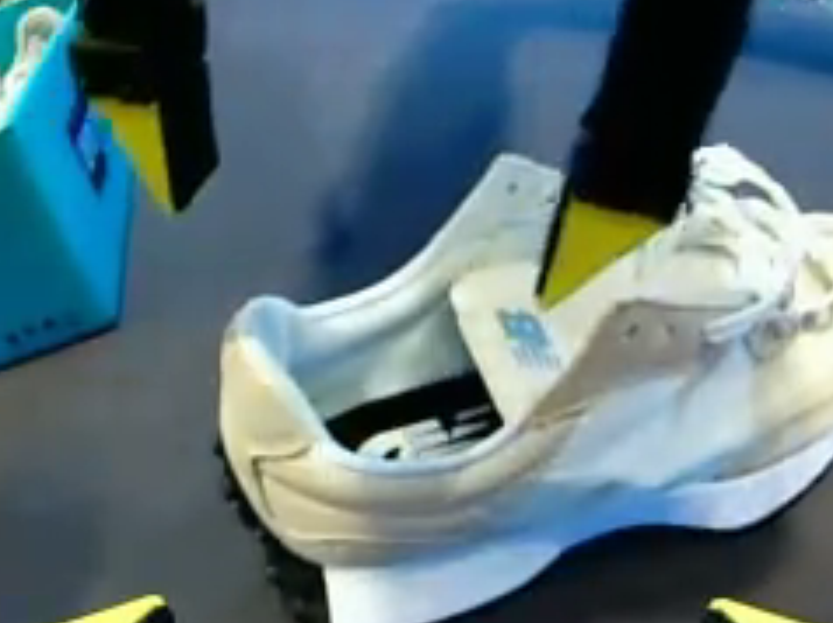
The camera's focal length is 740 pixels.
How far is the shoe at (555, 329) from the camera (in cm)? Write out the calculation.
Real span ≈ 13.2 cm
Endpoints: (502, 158), (618, 528)
Span in pixels = √((618 − 502)² + (528 − 158)²) = 388 px
Distance from the camera = focal length × real span ÷ span in pixels = 740 × 13.2 ÷ 388 = 25.2 cm
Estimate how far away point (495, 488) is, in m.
0.209
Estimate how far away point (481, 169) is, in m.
0.462
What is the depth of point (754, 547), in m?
0.256
